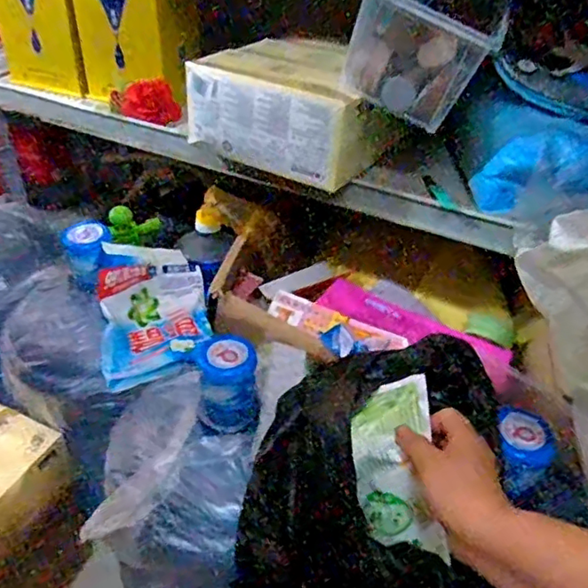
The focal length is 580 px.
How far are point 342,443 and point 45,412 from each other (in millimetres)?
385

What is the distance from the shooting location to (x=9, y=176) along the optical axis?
47.28 inches

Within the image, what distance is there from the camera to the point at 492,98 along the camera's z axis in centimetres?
71.4

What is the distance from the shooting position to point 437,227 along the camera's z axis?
0.731m

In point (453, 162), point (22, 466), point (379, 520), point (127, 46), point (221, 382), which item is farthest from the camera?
point (127, 46)

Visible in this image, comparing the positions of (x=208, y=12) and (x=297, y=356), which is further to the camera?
(x=208, y=12)

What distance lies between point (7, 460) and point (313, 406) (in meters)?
0.376

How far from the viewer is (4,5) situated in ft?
2.923

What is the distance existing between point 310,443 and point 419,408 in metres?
0.108

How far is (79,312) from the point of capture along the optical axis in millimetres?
699

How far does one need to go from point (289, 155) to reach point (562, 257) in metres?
0.443

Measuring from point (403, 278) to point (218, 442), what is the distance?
1.598 ft

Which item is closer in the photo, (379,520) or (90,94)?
(379,520)

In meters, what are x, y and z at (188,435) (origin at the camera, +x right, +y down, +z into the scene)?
(-0.103, 0.138, 0.567)

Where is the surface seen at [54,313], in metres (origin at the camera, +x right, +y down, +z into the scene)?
(-0.292, 0.023, 0.708)

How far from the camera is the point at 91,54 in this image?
0.892m

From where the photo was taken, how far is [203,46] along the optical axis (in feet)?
2.810

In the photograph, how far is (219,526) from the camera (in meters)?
0.533

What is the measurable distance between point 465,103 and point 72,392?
0.596m

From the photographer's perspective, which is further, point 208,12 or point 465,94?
point 208,12

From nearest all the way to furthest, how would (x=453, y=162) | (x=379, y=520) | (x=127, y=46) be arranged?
(x=379, y=520)
(x=453, y=162)
(x=127, y=46)

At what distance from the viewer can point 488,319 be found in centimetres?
87.0

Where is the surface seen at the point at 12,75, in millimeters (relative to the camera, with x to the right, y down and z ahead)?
(-463, -359, 955)
